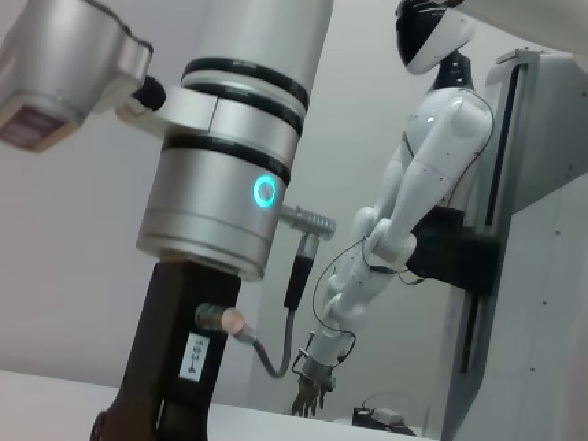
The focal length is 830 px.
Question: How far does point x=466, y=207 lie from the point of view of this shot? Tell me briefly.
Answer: Point x=466, y=207 sits about 6.8ft away.

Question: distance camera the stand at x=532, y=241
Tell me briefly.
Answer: 6.5ft from the camera.

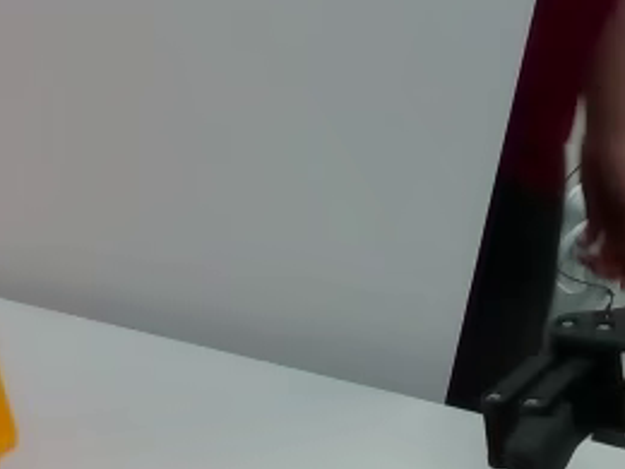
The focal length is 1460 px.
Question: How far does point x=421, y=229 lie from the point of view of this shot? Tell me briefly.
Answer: Point x=421, y=229 sits about 2.7ft away.

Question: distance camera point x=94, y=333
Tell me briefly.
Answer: 2.6ft from the camera.

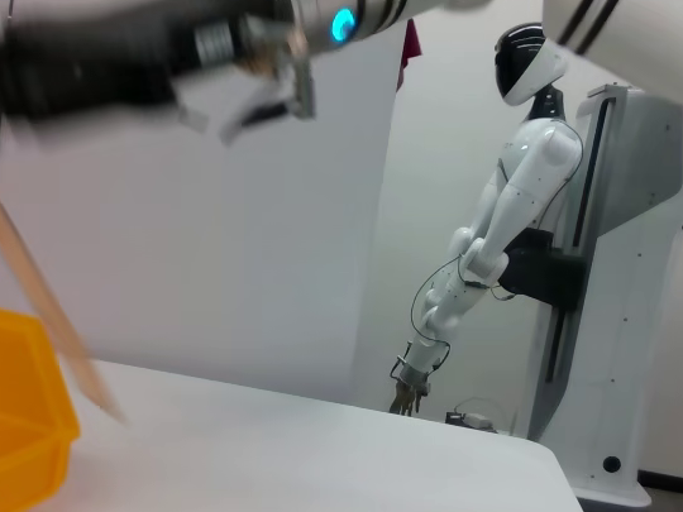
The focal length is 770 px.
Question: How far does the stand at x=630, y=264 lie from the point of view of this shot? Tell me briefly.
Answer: The stand at x=630, y=264 sits about 6.3ft away.

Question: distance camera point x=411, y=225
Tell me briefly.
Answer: 8.6ft from the camera.

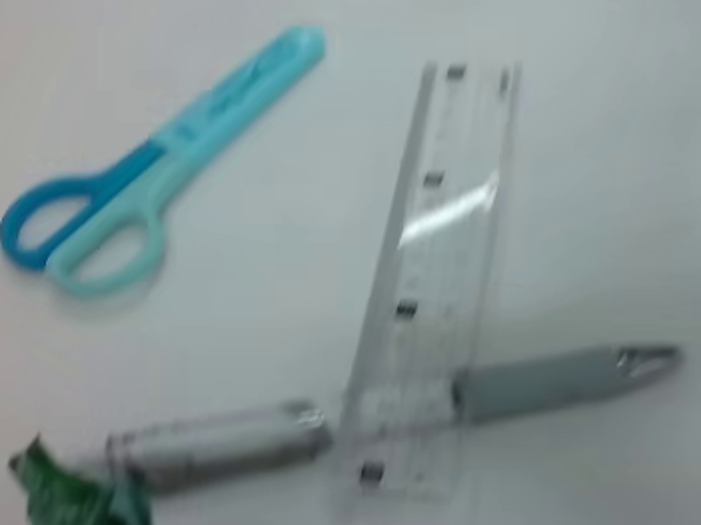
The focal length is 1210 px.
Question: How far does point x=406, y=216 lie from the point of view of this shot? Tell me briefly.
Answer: Point x=406, y=216 sits about 1.1ft away.

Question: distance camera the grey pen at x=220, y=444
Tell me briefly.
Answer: 0.9ft from the camera.

